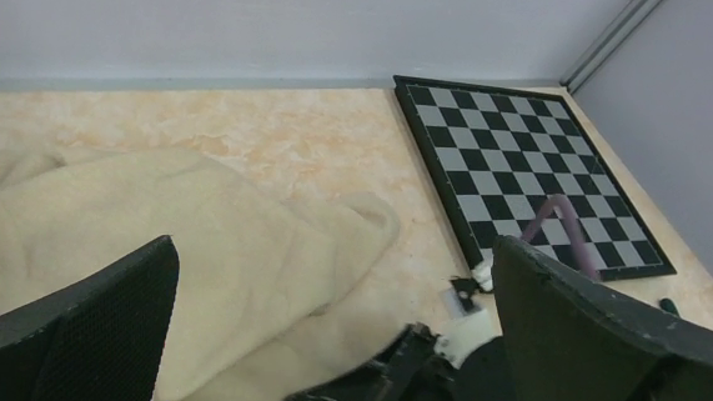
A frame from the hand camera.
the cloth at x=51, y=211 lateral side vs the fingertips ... Left.
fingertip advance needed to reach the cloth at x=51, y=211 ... 0.191 metres.
